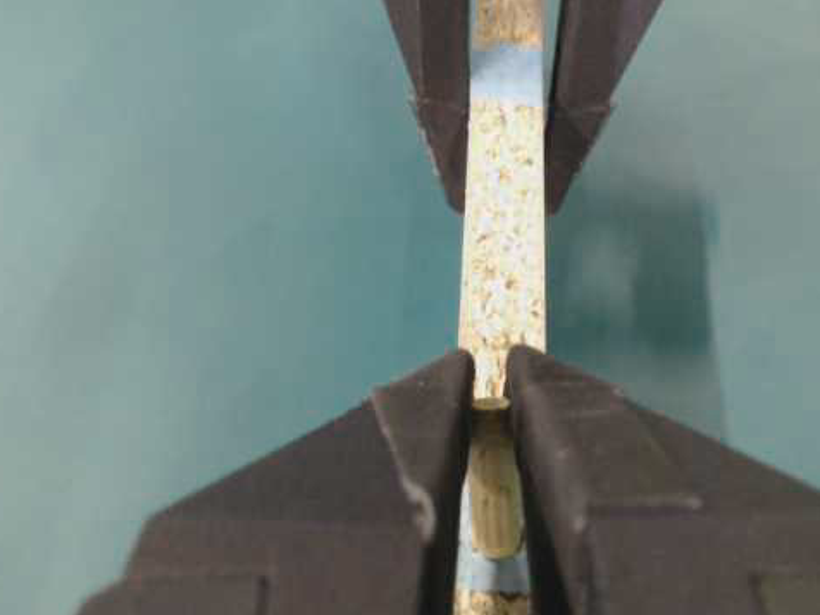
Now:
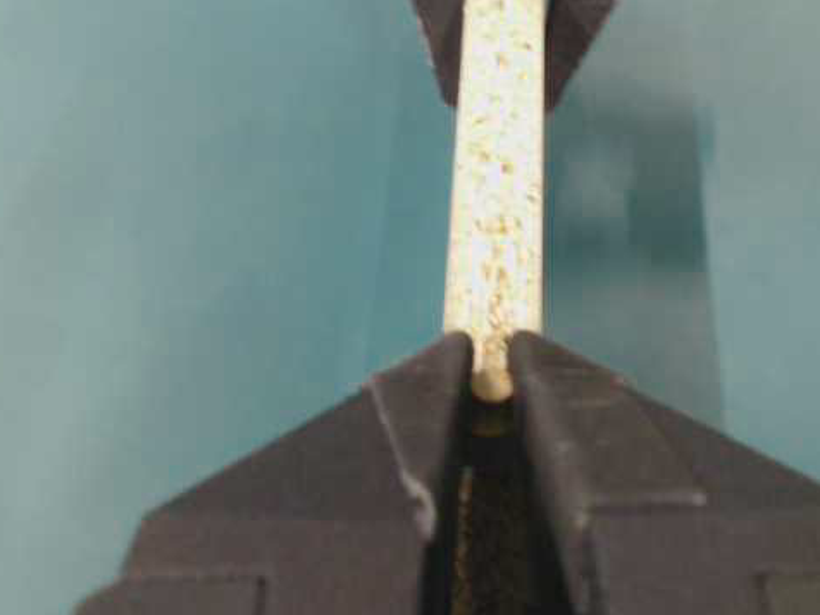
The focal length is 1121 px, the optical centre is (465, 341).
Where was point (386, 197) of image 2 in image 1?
hidden
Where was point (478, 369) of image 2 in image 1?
moved
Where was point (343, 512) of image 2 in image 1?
on the gripper
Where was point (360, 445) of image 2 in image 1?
on the gripper
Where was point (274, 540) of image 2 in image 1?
on the gripper
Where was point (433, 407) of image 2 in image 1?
on the gripper
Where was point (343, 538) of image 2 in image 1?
on the gripper
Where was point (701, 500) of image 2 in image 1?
on the gripper
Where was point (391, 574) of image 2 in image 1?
on the gripper
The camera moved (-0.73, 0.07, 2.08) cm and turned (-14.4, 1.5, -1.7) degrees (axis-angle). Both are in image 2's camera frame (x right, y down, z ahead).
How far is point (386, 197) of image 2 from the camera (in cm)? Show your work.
Same point in image 1: hidden, so can't triangulate
Depth by eye ≈ 21.1 cm
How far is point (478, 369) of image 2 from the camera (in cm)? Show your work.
Same point in image 1: it moved, so can't triangulate
Depth by eye ≈ 13.5 cm
